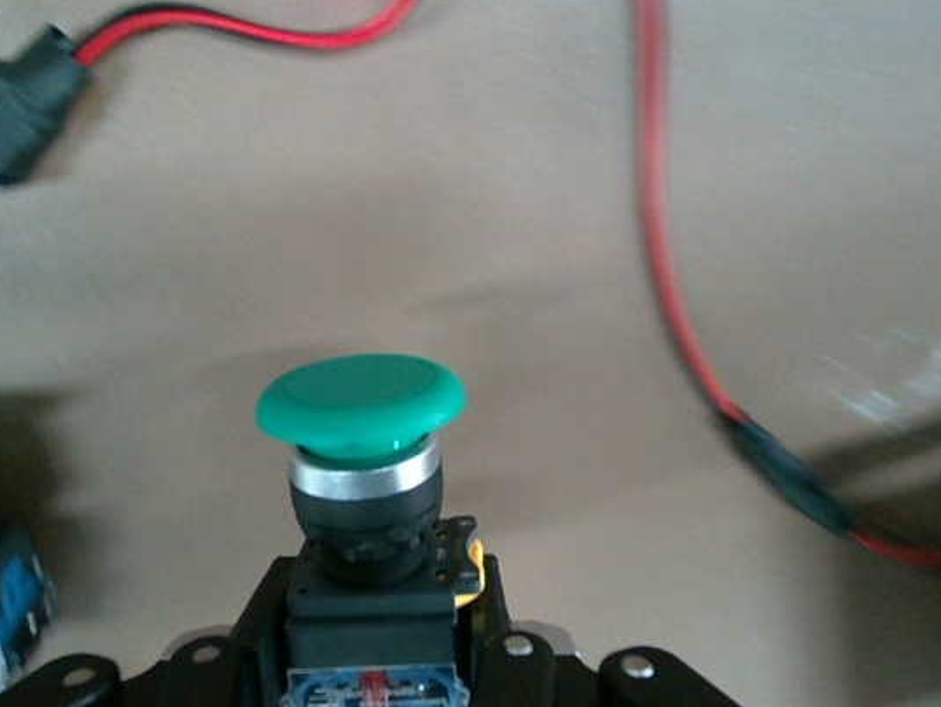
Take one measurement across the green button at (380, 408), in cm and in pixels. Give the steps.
Real size ≈ 4.0 cm
Edge pixels: (260, 426), (464, 396)
Apparent size = sqrt((464 - 260)^2 + (426 - 396)^2) = 206 px
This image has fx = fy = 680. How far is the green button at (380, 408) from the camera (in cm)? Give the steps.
Depth = focal length * real size / apparent size = 680 * 4.0 / 206 = 13.2 cm
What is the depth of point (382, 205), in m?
0.175
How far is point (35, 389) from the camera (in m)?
0.184
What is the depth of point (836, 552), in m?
0.216
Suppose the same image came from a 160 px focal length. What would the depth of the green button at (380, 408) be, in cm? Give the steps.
Depth = focal length * real size / apparent size = 160 * 4.0 / 206 = 3.1 cm
